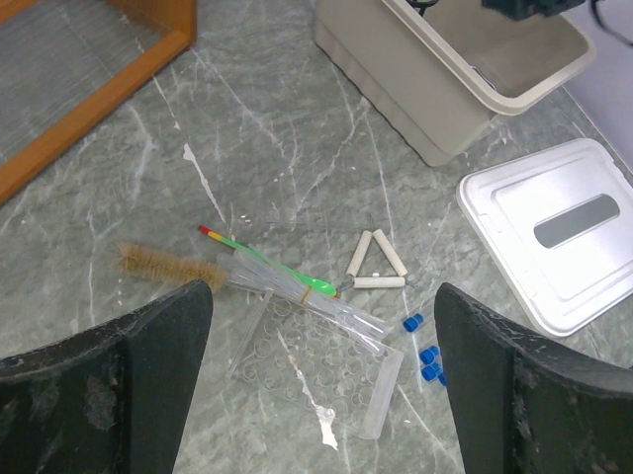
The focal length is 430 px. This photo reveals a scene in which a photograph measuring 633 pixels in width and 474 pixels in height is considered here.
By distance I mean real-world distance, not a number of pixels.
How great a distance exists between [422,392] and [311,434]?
0.11 meters

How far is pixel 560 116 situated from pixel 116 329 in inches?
28.06

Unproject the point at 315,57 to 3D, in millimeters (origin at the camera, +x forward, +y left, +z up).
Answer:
(550, 1, 231)

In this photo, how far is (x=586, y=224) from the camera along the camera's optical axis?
1.719 ft

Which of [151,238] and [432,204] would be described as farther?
[432,204]

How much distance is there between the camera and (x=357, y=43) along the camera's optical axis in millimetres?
489

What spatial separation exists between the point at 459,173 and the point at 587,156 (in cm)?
21.7

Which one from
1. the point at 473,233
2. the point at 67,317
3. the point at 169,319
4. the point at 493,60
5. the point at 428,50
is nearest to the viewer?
the point at 169,319

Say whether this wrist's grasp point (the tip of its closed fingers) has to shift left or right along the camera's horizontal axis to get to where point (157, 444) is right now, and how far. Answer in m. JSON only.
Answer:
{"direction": "left", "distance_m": 0.042}

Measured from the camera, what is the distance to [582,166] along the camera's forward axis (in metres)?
0.57

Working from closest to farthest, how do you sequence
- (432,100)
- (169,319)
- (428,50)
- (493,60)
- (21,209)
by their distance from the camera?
(169,319), (21,209), (428,50), (432,100), (493,60)

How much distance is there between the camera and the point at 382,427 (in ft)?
1.21

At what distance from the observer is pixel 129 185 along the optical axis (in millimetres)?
413

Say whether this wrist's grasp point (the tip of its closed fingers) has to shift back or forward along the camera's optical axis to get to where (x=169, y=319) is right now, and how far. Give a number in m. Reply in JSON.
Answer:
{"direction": "back", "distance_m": 0.035}

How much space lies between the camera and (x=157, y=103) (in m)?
0.46

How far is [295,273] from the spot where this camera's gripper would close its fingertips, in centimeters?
26.5

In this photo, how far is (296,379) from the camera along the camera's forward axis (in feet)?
1.22

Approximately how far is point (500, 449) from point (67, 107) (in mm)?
478

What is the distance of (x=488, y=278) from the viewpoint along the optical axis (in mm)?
470

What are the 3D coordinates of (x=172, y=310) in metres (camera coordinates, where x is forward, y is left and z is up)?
(0.116, 0.038, -0.020)

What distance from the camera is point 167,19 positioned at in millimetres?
476

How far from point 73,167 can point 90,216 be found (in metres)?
0.06

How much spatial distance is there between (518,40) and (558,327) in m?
0.36

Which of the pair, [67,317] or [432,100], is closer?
[67,317]

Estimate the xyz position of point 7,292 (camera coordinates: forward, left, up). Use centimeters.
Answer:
(34.8, 24.4, -4.4)

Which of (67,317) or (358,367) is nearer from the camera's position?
(67,317)

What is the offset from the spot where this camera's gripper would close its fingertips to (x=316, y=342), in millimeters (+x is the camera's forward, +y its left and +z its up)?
(242, 1, -78)
